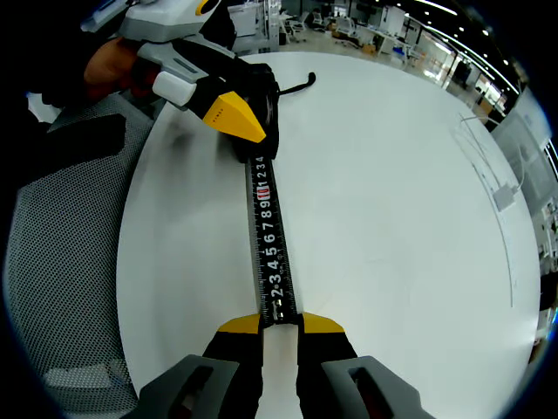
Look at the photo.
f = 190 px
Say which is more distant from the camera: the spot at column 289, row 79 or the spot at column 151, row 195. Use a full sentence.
Out of the spot at column 289, row 79 and the spot at column 151, row 195, the one further from the camera is the spot at column 289, row 79.

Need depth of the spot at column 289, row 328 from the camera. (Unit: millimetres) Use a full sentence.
By my estimate, the spot at column 289, row 328 is 123 mm from the camera.

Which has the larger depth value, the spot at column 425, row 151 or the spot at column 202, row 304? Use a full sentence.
Measured from the camera, the farther of the spot at column 425, row 151 and the spot at column 202, row 304 is the spot at column 425, row 151.

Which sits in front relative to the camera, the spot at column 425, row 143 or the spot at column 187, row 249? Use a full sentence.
Weighing the spot at column 425, row 143 against the spot at column 187, row 249 for camera distance, the nearer is the spot at column 187, row 249.

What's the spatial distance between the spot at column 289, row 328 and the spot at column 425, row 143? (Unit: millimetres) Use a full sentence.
The spot at column 425, row 143 lies at a distance from the spot at column 289, row 328 of about 299 mm.

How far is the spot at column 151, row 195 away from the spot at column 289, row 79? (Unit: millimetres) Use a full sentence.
The real-world distance between the spot at column 151, row 195 and the spot at column 289, row 79 is approximately 283 mm.

